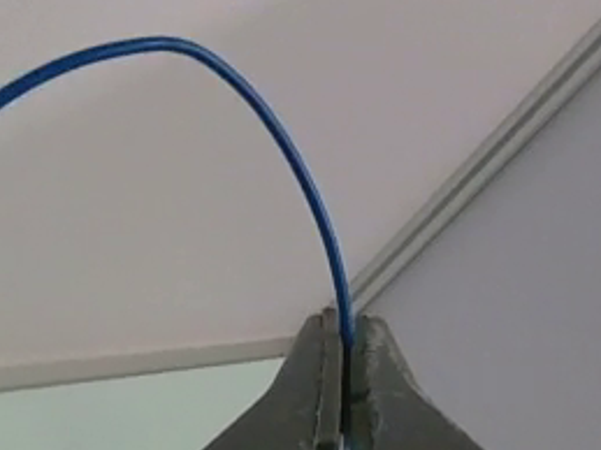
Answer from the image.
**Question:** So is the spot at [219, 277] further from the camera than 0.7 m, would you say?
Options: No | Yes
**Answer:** Yes

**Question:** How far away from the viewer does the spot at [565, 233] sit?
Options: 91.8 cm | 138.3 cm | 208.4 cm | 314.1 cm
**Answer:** 91.8 cm

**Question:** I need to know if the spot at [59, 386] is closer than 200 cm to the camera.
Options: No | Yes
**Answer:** Yes

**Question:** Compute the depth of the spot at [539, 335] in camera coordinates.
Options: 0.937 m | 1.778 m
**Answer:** 0.937 m

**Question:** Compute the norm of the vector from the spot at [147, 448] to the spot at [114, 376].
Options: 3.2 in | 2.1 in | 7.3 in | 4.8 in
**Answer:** 3.2 in

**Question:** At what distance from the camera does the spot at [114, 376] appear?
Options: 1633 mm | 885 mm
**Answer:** 885 mm

